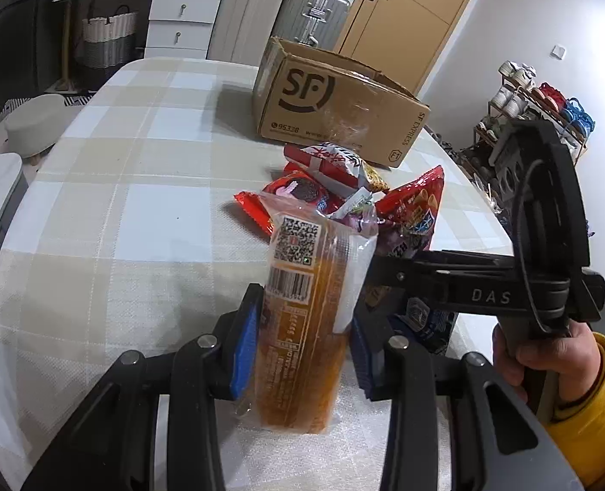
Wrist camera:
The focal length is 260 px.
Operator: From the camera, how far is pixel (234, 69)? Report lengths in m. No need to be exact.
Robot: 0.51
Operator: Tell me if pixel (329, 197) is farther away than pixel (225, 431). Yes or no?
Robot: Yes.
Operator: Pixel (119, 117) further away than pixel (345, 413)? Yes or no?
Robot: Yes.
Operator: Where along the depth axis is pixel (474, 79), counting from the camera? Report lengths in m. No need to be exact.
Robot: 1.87
